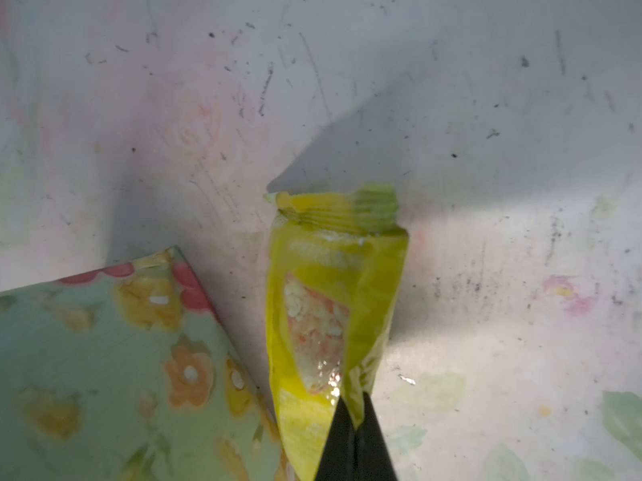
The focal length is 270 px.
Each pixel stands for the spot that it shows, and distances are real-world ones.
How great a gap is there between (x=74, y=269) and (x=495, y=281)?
0.330 metres

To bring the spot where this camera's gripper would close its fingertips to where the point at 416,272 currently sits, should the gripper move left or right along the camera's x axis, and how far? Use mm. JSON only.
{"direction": "right", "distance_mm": 47}

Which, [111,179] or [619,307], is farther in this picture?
[111,179]

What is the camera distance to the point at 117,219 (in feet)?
0.751

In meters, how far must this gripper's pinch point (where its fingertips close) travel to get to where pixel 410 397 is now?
0.101

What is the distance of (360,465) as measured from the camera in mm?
62

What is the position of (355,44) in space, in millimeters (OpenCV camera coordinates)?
(20, -98, 146)

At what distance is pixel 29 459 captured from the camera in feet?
0.326

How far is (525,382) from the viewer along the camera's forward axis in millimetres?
144

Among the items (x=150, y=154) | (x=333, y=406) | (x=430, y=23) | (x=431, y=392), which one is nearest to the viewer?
(x=333, y=406)

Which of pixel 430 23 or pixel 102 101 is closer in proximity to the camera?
pixel 430 23

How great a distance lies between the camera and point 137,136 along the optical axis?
20.8 centimetres

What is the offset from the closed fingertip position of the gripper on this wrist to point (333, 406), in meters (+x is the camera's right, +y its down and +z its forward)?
(-0.005, 0.012, 0.019)

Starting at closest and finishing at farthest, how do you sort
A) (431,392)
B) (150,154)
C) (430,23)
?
1. (430,23)
2. (431,392)
3. (150,154)

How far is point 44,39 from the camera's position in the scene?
0.221m

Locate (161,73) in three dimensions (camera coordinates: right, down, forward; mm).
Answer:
(-102, -101, 191)

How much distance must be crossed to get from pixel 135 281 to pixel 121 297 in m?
0.014

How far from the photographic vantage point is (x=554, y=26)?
0.379 ft

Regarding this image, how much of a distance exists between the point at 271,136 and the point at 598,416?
24.4cm

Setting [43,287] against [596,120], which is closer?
[596,120]

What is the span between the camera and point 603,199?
0.389 feet

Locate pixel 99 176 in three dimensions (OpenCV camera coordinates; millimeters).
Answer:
(-168, -45, 227)

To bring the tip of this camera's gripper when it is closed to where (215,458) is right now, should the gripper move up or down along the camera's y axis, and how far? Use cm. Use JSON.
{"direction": "down", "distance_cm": 5.4}

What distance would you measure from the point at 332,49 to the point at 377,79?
3.0 cm

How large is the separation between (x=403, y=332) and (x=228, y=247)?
131 millimetres

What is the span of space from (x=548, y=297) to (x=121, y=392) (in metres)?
0.214

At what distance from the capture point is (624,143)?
0.113 meters
